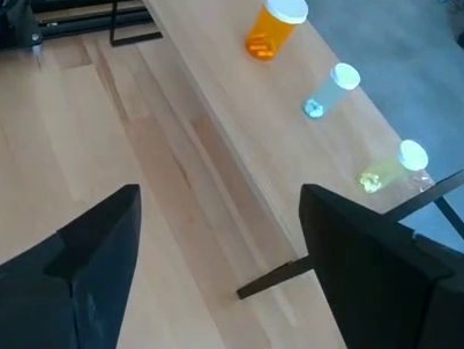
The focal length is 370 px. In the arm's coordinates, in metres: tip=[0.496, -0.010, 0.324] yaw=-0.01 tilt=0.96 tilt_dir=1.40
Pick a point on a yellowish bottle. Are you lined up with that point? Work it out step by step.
Yellowish bottle: at (409, 162)
Going straight down, the gripper lands at: (119, 329)
Gap right in the picture ≈ 0.221 m
Gap up in the picture ≈ 0.115 m
Picture right, in the arm's axes = (cos(yaw), sin(yaw)) = (cos(-0.01), sin(-0.01)) = (1.000, -0.010)
Picture up, in the arm's axes = (-sin(yaw), cos(yaw)) = (0.010, 1.000)
Move = gap right * picture right + gap up * picture up = 0.221 * (1.000, -0.010) + 0.115 * (0.010, 1.000) = (0.222, 0.113) m
Target = tip + move = (0.496, -0.010) + (0.222, 0.113) = (0.718, 0.103) m
Distance to move = sqrt(0.222^2 + 0.113^2) = 0.249 m
Lined up (within 0.02 m)? 0.249 >= 0.02, so no
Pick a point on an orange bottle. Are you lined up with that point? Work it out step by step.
Orange bottle: at (284, 13)
Going straight down, the gripper lands at: (119, 329)
Gap right in the picture ≈ 0.119 m
Gap up in the picture ≈ 0.262 m
Picture right, in the arm's axes = (cos(yaw), sin(yaw)) = (cos(-0.01), sin(-0.01)) = (1.000, -0.010)
Picture up, in the arm's axes = (-sin(yaw), cos(yaw)) = (0.010, 1.000)
Move = gap right * picture right + gap up * picture up = 0.119 * (1.000, -0.010) + 0.262 * (0.010, 1.000) = (0.122, 0.261) m
Target = tip + move = (0.496, -0.010) + (0.122, 0.261) = (0.618, 0.251) m
Distance to move = sqrt(0.122^2 + 0.261^2) = 0.288 m
Lined up (within 0.02 m)? 0.288 >= 0.02, so no
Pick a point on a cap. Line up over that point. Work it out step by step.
Cap: at (345, 75)
Going straight down, the gripper lands at: (119, 329)
Gap right in the picture ≈ 0.177 m
Gap up in the picture ≈ 0.200 m
Picture right, in the arm's axes = (cos(yaw), sin(yaw)) = (cos(-0.01), sin(-0.01)) = (1.000, -0.010)
Picture up, in the arm's axes = (-sin(yaw), cos(yaw)) = (0.010, 1.000)
Move = gap right * picture right + gap up * picture up = 0.177 * (1.000, -0.010) + 0.200 * (0.010, 1.000) = (0.179, 0.198) m
Target = tip + move = (0.496, -0.010) + (0.179, 0.198) = (0.675, 0.188) m
Distance to move = sqrt(0.179^2 + 0.198^2) = 0.267 m
Lined up before the move (within 0.02 m)? 0.267 >= 0.02, so no
